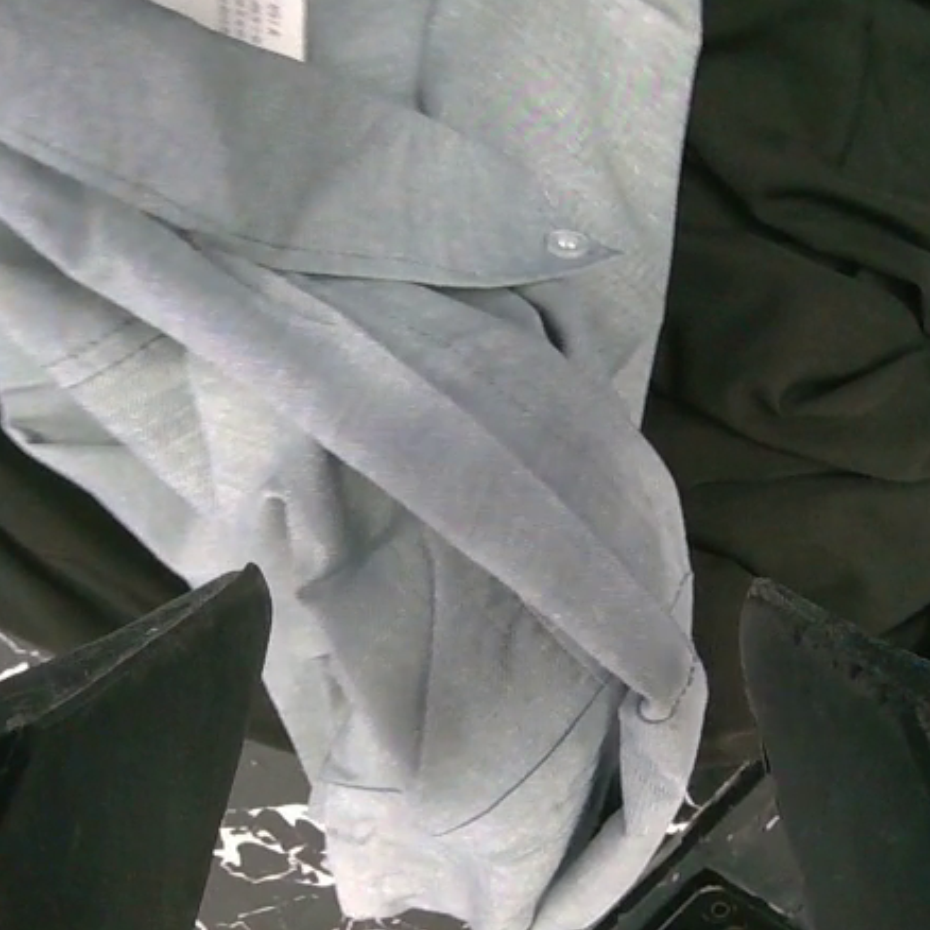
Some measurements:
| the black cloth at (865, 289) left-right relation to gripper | right |
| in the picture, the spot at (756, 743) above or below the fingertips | below |
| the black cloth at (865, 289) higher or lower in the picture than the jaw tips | higher |
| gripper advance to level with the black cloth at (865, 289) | 13 centimetres |
